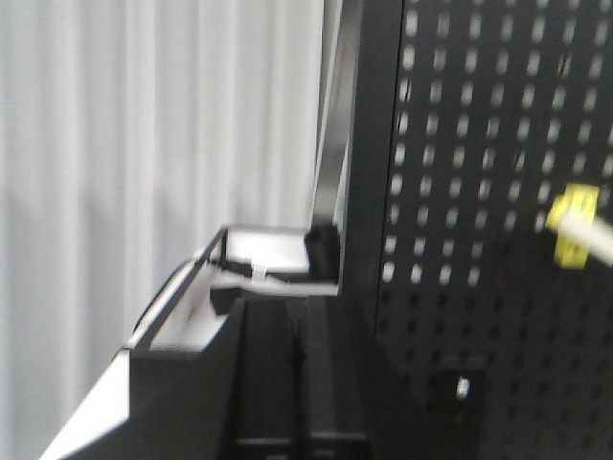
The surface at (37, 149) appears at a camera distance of 990 mm.
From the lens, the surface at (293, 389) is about 80 mm away.
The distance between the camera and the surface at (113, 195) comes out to 1020 mm.
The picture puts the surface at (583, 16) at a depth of 240 mm.
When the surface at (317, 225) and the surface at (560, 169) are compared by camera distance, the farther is the surface at (317, 225).
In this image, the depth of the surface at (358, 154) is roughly 251 mm.
